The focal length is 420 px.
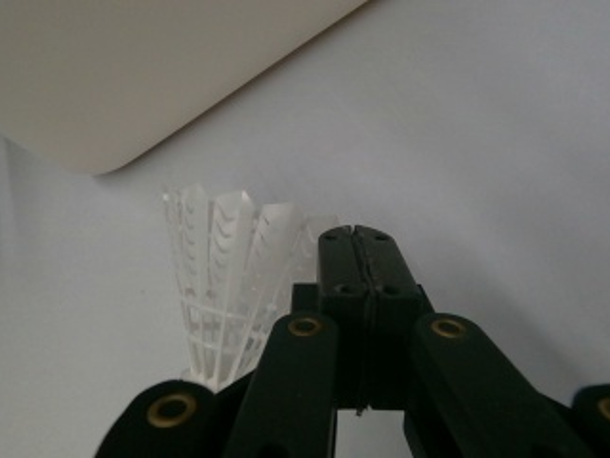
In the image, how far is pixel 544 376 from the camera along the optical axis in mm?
115

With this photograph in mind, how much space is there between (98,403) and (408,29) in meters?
0.20

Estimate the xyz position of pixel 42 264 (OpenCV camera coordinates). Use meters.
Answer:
(-0.126, 0.017, 0.200)

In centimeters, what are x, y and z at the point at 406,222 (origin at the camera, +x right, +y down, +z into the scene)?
(3.7, -0.2, 14.8)

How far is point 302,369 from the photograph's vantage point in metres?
0.06

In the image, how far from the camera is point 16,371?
0.18 meters

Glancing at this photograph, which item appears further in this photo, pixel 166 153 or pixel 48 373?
pixel 166 153

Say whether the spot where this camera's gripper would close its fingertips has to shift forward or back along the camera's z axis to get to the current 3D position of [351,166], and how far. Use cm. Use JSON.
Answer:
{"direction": "forward", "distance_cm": 5.4}

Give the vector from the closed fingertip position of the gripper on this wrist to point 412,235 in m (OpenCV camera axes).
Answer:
(0.028, -0.004, 0.033)

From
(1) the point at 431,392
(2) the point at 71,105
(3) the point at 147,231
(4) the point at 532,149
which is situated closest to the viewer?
(1) the point at 431,392

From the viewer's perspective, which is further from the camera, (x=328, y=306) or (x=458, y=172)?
(x=458, y=172)

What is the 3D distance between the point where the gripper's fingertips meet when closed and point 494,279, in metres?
0.05

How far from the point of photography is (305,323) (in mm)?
75

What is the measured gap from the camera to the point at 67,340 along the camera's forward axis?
17.6 centimetres

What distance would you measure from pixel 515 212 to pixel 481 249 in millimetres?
17

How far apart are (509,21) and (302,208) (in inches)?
4.60

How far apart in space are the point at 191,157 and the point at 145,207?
0.03 m

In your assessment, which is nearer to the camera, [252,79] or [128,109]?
[128,109]

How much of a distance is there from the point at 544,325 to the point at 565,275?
0.02 metres

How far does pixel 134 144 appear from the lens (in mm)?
190

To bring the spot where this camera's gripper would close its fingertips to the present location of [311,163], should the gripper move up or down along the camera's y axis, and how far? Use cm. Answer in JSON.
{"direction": "up", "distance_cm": 3.4}

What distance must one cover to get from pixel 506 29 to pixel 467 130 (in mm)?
52

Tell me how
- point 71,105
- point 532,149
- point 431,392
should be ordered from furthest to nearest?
point 71,105, point 532,149, point 431,392

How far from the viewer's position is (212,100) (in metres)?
0.19

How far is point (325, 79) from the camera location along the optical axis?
191 mm

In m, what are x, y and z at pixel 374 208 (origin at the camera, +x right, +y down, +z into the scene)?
(0.026, -0.007, 0.155)

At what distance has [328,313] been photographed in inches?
3.12
